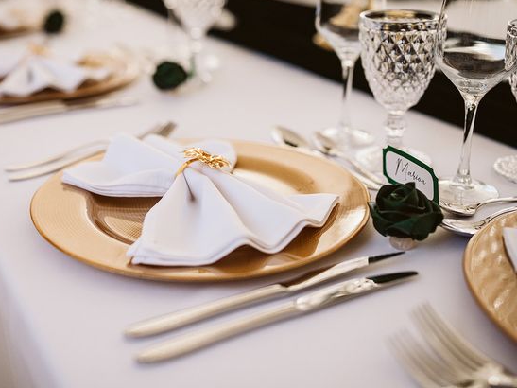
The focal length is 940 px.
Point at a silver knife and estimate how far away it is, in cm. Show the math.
Location: (249, 297)
Edges: (125, 333), (401, 252)
Apparent size = √((401 - 125)² + (333 - 252)²) = 288 px
Real size ≈ 23.1 cm
Depth = focal length × real size / apparent size = 940 × 23.1 / 288 = 75.4 cm
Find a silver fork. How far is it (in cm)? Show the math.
Location: (75, 155)
Edges: (8, 176), (175, 123)
Apparent size = √((175 - 8)² + (176 - 123)²) = 175 px
Real size ≈ 19.7 cm
Depth = focal length × real size / apparent size = 940 × 19.7 / 175 = 105.8 cm
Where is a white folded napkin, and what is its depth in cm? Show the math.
Location: (197, 202)
Edges: (66, 170), (321, 225)
Apparent size = √((321 - 66)² + (225 - 170)²) = 261 px
Real size ≈ 23.3 cm
Depth = focal length × real size / apparent size = 940 × 23.3 / 261 = 83.9 cm
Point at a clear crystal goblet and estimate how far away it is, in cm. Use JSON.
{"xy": [344, 29], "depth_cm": 107.6}
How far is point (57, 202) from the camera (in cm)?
90.2
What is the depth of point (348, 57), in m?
1.113
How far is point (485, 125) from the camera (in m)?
1.106
